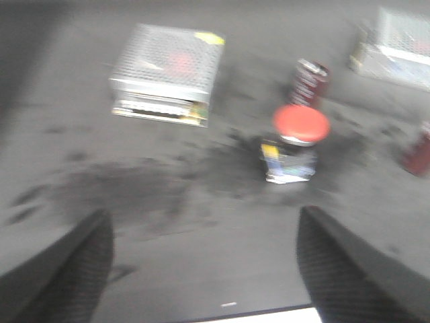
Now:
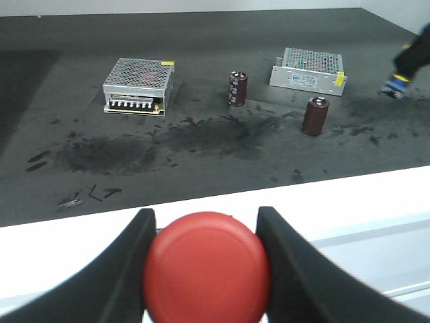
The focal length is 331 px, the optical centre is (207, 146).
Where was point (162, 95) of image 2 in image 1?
[200, 99]
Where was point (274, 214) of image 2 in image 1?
on the gripper
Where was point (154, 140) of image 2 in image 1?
[188, 173]
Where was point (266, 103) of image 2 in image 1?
[349, 109]
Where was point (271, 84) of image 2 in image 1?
[359, 73]
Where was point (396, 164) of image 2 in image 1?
out of view
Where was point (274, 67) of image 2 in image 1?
[369, 50]
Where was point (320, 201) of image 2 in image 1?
out of view
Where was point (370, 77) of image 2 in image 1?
out of view
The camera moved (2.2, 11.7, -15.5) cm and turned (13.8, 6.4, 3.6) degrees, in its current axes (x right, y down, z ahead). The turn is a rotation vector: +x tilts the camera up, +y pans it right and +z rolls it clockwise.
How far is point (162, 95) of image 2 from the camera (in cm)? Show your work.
In image 1: (200, 99)
Lens distortion: small
Corrected for the turn = (200, 99) rotated by (-13.8, -6.4, -3.6) degrees = (162, 181)
Parallax in y = 181 - 95 = 86 px
Pixels from centre = 181 - 146 = 35 px
Depth = (focal length * move down - pixels from centre * move ahead) / parallax = (331 * 11.7 - 35 * (-15.5)) / 86 = (3872.7 - (-542.5)) / 86 = 4415.2 / 86 = 51.3 cm
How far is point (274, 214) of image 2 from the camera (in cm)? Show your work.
In image 1: it moves with the camera, so can't triangulate
Depth: about 10.9 cm
